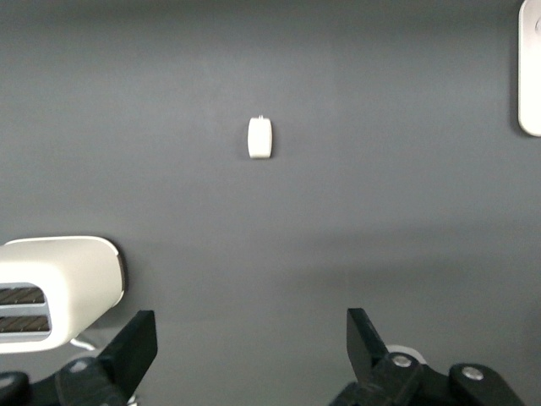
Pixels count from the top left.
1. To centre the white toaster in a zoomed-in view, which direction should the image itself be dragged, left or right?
Right
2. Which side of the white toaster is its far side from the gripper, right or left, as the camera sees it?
Left
